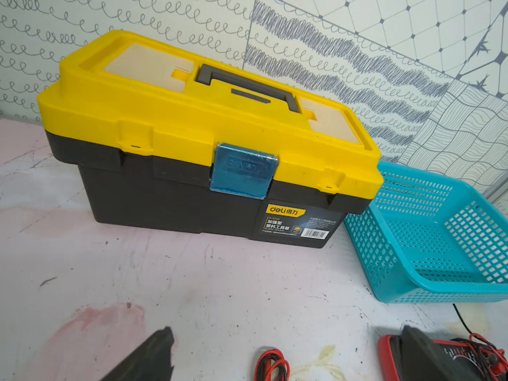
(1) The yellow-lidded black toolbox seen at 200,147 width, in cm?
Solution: 22.0 cm.
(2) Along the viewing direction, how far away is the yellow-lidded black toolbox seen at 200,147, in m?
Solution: 0.234 m.
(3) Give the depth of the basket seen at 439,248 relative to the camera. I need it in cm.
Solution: 51.6 cm.
